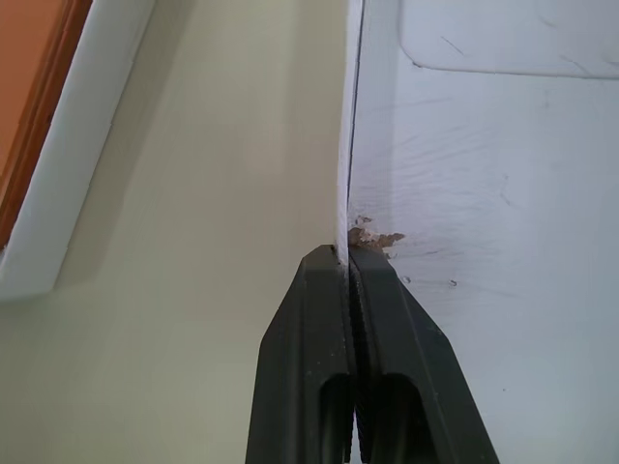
<question>What distance separates the spot at pixel column 397, row 65 from the spot at pixel column 167, row 175? Give it in inches. Roughly is fine. Digits only.</question>
<answer>3</answer>
<question>Camera distance of the spot at pixel column 397, row 65? Give it in inches. Roughly is fine. Digits only.</question>
<answer>4</answer>
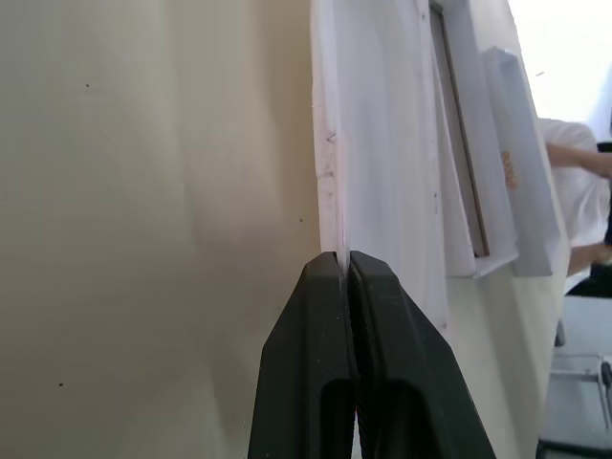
<question>What distance separates the spot at pixel column 260, row 163 from the spot at pixel column 71, row 91? Give it in inches. Roughly is fine. Digits only.</question>
<answer>2</answer>
<question>Camera distance of the spot at pixel column 260, row 163? Give it in inches. Roughly is fine. Digits only.</question>
<answer>5</answer>
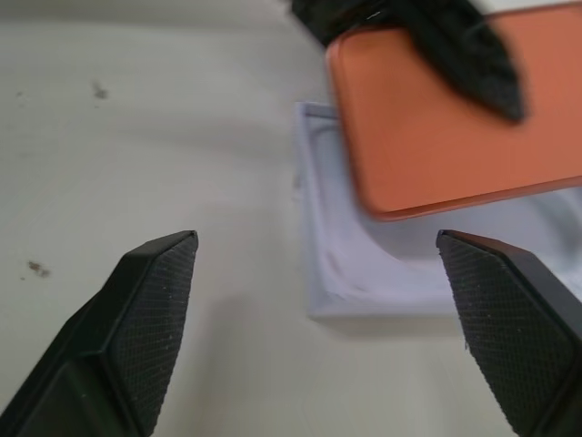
<question>What distance separates the spot at pixel column 274, row 295 from the spot at pixel column 404, row 90? Give it in inches. Roughly is fine. Digits only.</question>
<answer>4</answer>
<question>Camera distance of the spot at pixel column 330, row 34? Give it in inches. Roughly is fine. Digits only.</question>
<answer>6</answer>
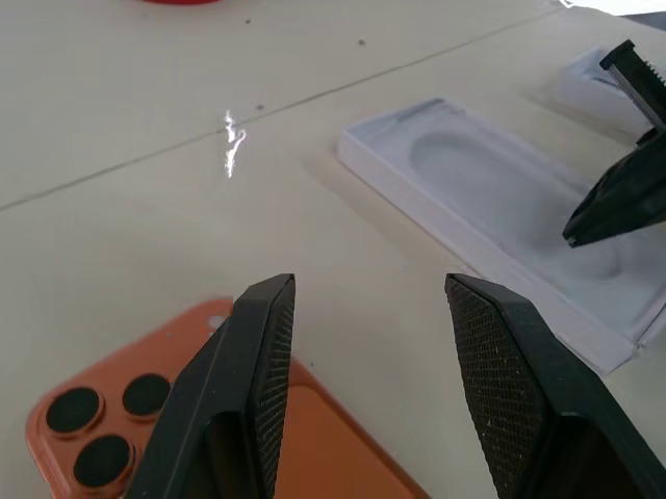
<question>What distance separates the spot at pixel column 147, row 162 from the spot at pixel column 348, row 86? Give it in inches. Roughly is fine. Digits only.</question>
<answer>7</answer>
<question>Camera distance of the spot at pixel column 147, row 162? Give it in inches. Roughly is fine. Digits only.</question>
<answer>9</answer>
